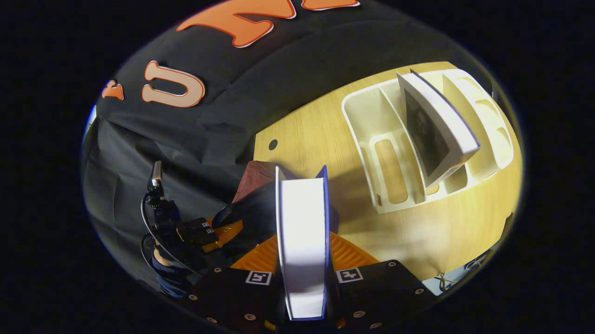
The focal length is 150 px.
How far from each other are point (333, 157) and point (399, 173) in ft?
0.67

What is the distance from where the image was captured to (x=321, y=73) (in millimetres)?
383

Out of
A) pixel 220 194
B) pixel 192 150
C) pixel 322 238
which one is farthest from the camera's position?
pixel 220 194

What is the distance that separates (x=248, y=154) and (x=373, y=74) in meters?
0.76

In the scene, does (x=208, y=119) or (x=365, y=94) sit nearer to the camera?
(x=365, y=94)

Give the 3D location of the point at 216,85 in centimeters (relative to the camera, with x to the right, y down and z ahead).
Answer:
(-26.9, -31.8, 36.4)

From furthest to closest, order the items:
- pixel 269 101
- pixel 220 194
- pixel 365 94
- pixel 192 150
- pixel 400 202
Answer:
pixel 220 194
pixel 192 150
pixel 269 101
pixel 400 202
pixel 365 94

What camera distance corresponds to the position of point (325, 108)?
52.0 cm

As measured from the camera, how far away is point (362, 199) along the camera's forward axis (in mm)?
371

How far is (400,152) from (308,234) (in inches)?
14.13

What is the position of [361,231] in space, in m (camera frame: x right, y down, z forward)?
(0.173, 0.190, 0.356)

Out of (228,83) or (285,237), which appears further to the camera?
(228,83)

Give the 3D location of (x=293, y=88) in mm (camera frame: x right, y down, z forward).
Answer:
(-16, -323, 452)

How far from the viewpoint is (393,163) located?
336mm

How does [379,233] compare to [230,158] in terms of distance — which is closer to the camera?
[379,233]

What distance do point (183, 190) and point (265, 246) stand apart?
0.89 m

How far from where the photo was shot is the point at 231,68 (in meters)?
0.31

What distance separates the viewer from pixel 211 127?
629mm

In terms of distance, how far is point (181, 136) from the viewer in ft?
1.87

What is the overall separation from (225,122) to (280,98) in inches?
11.89

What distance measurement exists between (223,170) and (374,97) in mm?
797

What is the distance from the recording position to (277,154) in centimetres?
62.3

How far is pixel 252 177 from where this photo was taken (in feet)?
1.63
